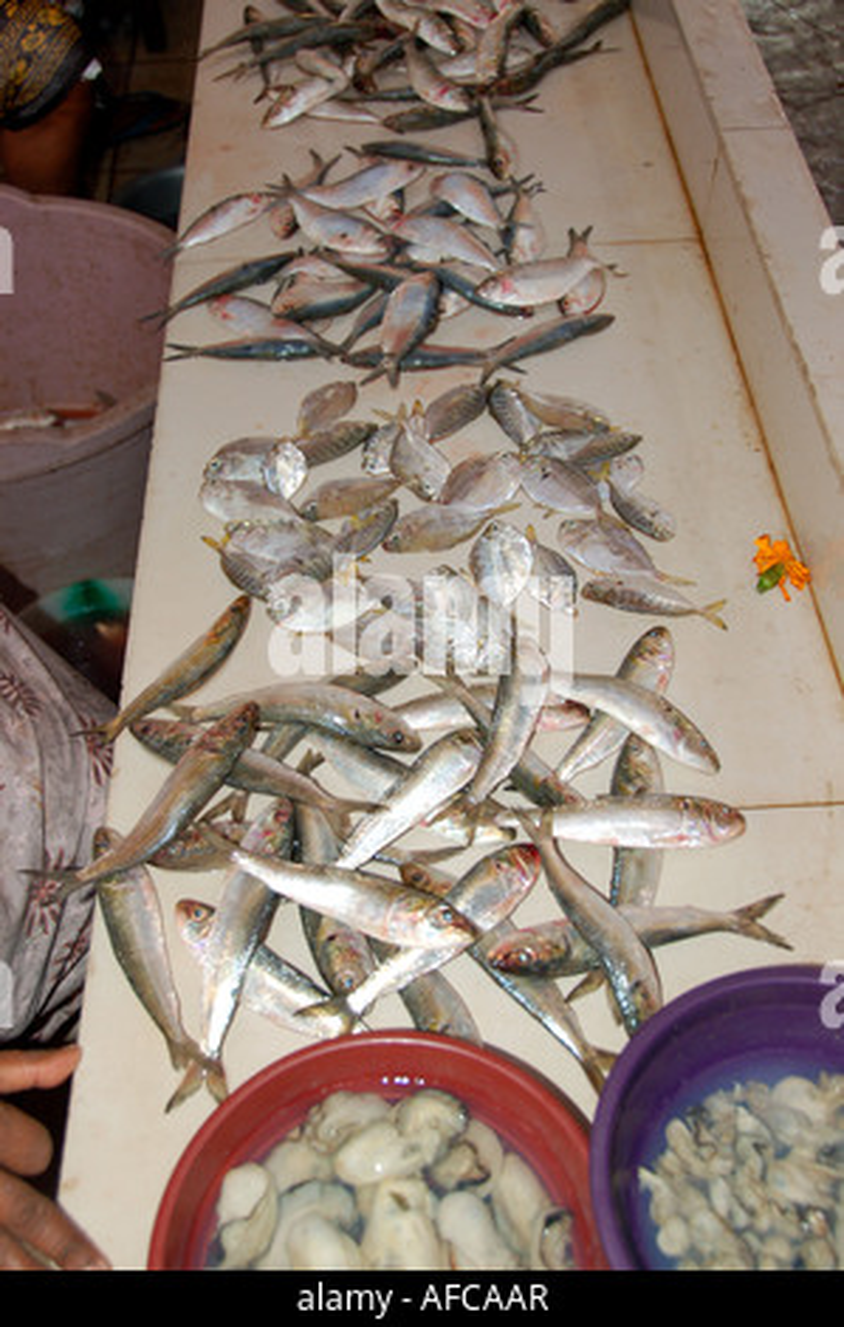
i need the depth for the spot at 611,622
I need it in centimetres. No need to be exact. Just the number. 115
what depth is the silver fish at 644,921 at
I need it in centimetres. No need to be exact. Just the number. 98
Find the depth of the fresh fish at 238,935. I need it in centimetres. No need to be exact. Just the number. 97
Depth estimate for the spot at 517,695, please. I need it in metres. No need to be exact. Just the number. 1.06
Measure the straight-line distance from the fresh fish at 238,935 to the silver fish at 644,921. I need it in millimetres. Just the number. 247
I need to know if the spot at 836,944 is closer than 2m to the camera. yes
